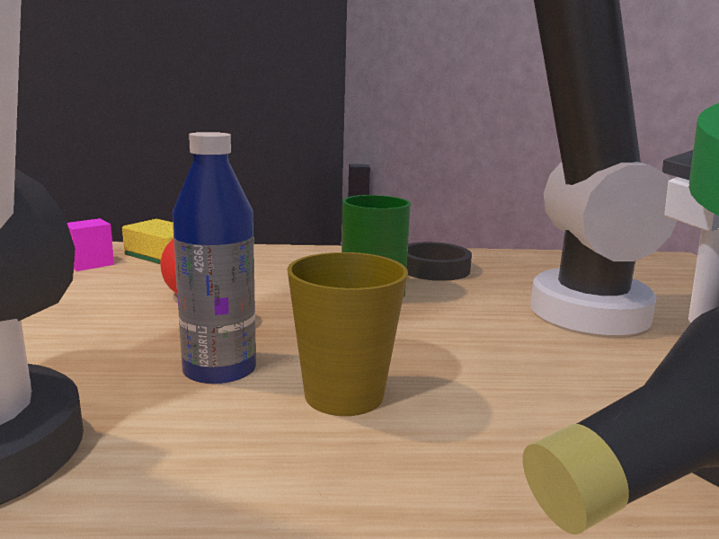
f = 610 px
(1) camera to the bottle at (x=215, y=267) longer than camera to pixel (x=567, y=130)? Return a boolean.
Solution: false
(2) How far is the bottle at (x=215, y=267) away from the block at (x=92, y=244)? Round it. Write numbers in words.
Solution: thirty-six centimetres
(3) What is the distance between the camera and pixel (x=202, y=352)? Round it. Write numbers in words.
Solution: forty-eight centimetres
